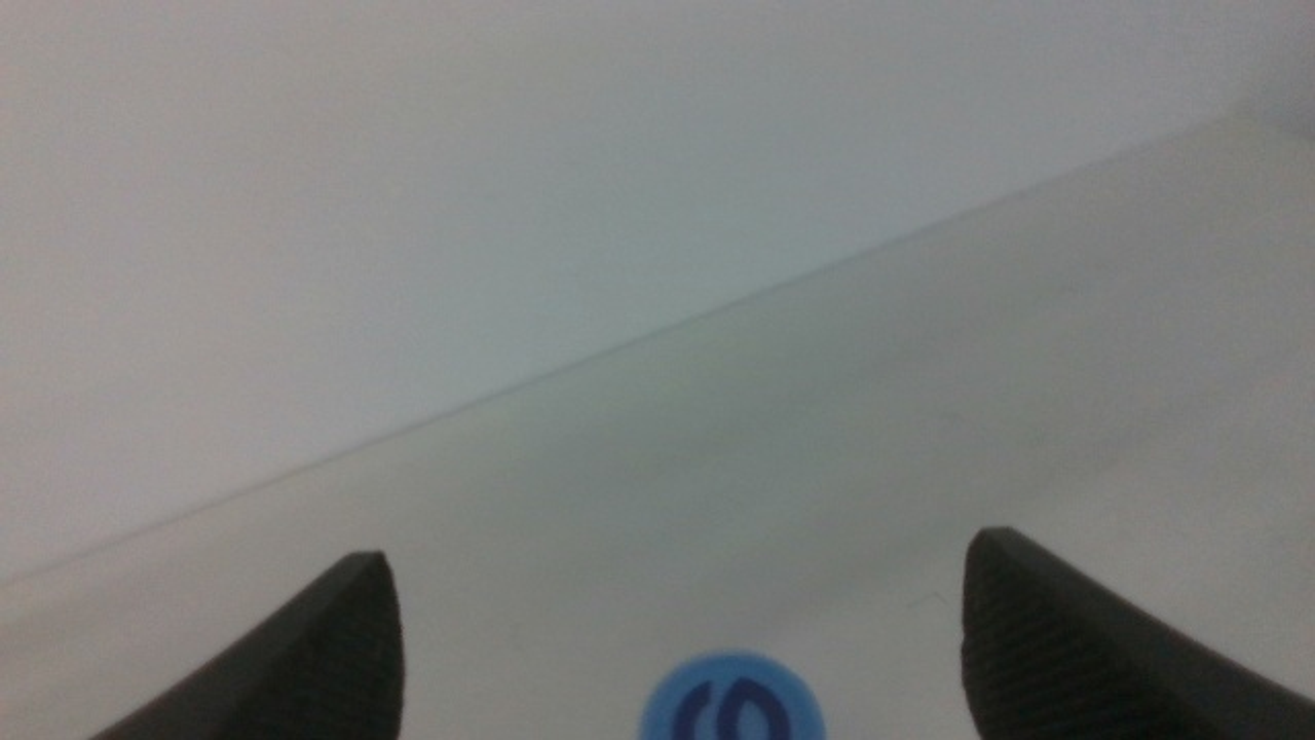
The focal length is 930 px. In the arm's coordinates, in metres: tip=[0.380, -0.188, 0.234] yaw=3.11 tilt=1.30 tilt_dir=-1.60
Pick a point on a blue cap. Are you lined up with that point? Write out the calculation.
Blue cap: pixel (732, 706)
Where the gripper would land if lowered straight down: below the picture
Offset right in the picture ≈ 0.017 m
Offset up in the picture ≈ 0.134 m
Picture right, in the arm's axes = (cos(yaw), sin(yaw)) = (cos(3.11), sin(3.11)) = (-1.000, 0.032)
Picture up, in the arm's axes = (-sin(yaw), cos(yaw)) = (-0.032, -1.000)
Move = offset right × picture right + offset up × picture up = 0.017 × (-1.000, 0.032) + 0.134 × (-0.032, -1.000) = (-0.021, -0.133) m
New position = tip + move = (0.380, -0.188) + (-0.021, -0.133) = (0.359, -0.321) m
Length of the move = √((-0.021)² + (-0.133)²) = 0.135 m
Lined up (within 0.02 m)? 0.135 ≥ 0.02, so no
